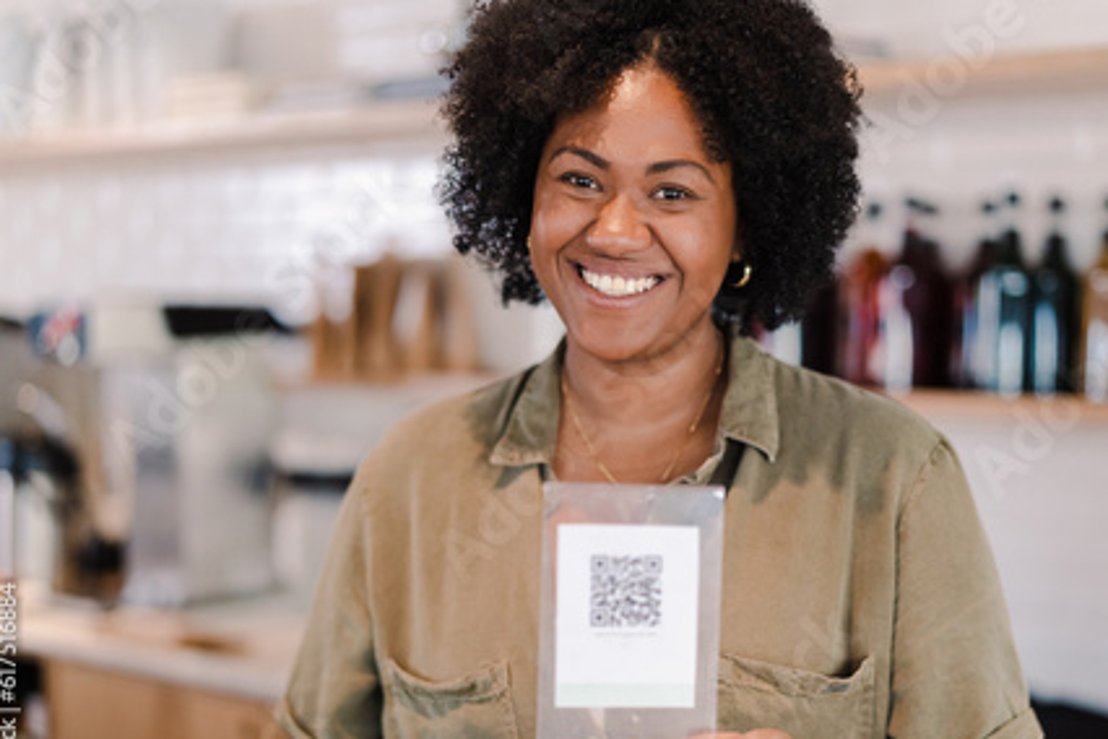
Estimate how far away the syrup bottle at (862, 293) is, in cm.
275.4
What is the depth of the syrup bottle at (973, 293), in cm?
265.8
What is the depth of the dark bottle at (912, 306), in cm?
270.5
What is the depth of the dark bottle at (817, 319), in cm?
280.1
